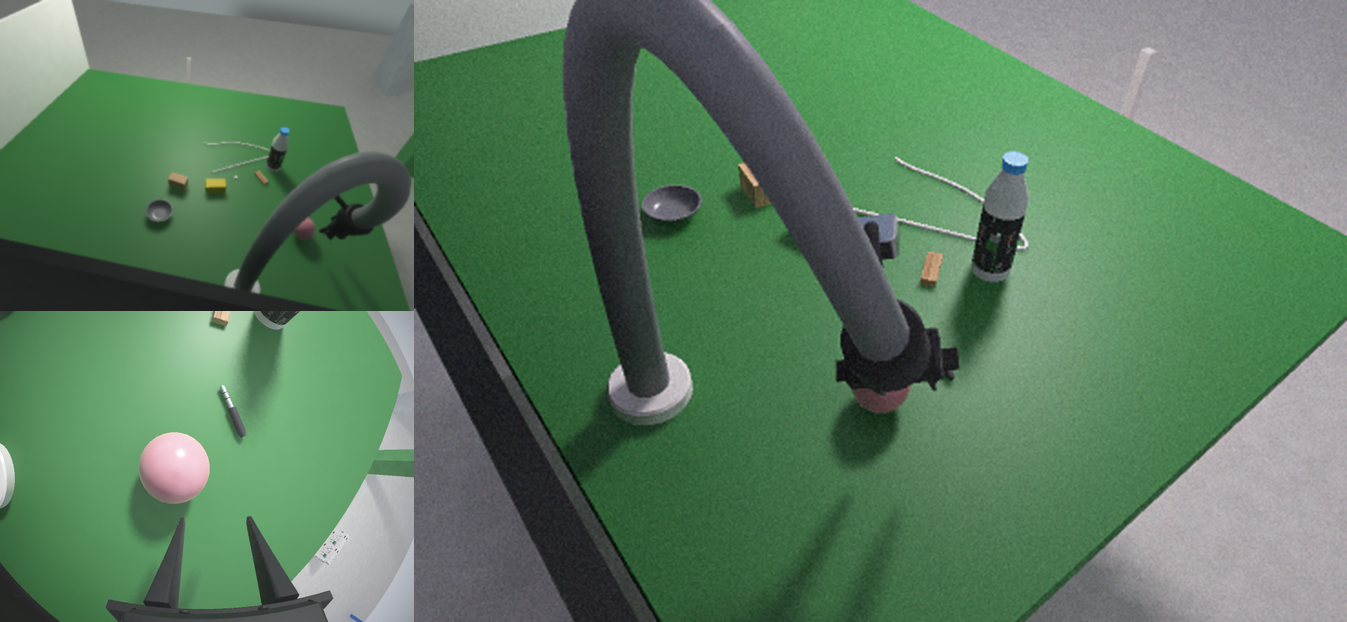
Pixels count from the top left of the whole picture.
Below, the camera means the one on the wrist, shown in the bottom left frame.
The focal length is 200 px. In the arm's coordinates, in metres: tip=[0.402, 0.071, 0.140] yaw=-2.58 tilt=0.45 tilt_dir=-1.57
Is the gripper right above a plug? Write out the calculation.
Plug: pixel (233, 413)
Where the gripper would land: (197, 501)
Offset right in the image ~ 0.043 m
Offset up in the image ~ 0.100 m
Image right, in the arm's axes = (cos(yaw), sin(yaw)) = (cos(-2.58), sin(-2.58)) = (-0.846, -0.533)
Image up, in the arm's axes = (-sin(yaw), cos(yaw)) = (0.533, -0.846)
Move = offset right * image right + offset up * image up = 0.043 * (-0.846, -0.533) + 0.100 * (0.533, -0.846) = (0.017, -0.108) m
Goal = tip + move = (0.402, 0.071) + (0.017, -0.108) = (0.419, -0.037) m
Length of the move = sqrt(0.017**2 + (-0.108)**2) = 0.109 m
Lined up (within 0.02 m)? 0.109 >= 0.02, so no
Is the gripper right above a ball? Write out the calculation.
Ball: pixel (174, 467)
Where the gripper would land: (197, 501)
Offset right in the image ~ -0.031 m
Offset up in the image ~ 0.042 m
Image right, in the arm's axes = (cos(yaw), sin(yaw)) = (cos(-2.58), sin(-2.58)) = (-0.846, -0.533)
Image up, in the arm's axes = (-sin(yaw), cos(yaw)) = (0.533, -0.846)
Move = offset right * image right + offset up * image up = -0.031 * (-0.846, -0.533) + 0.042 * (0.533, -0.846) = (0.049, -0.019) m
Goal = tip + move = (0.402, 0.071) + (0.049, -0.019) = (0.451, 0.052) m
Length of the move = sqrt(0.049**2 + (-0.019)**2) = 0.053 m
Lined up (within 0.02 m)? 0.053 >= 0.02, so no
